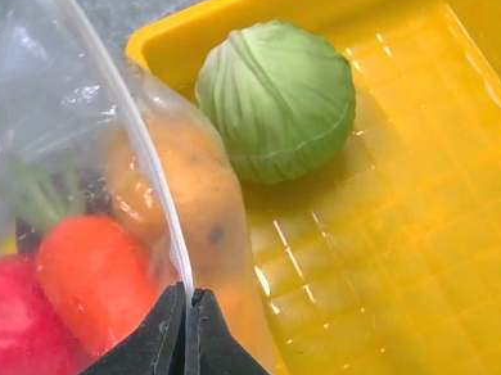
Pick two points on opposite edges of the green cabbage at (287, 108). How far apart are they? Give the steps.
Physical size ≈ 9.3 cm
Edges: (242, 29), (321, 167)
Apparent size = √((321 - 242)² + (167 - 29)²) = 159 px
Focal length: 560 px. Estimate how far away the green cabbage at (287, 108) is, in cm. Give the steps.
Depth = focal length · physical size / apparent size = 560 · 9.3 / 159 = 32.8 cm
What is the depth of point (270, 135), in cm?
31.3
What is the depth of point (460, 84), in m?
0.388
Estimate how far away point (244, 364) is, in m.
0.091
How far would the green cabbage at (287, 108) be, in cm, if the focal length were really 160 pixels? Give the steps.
Depth = focal length · physical size / apparent size = 160 · 9.3 / 159 = 9.4 cm
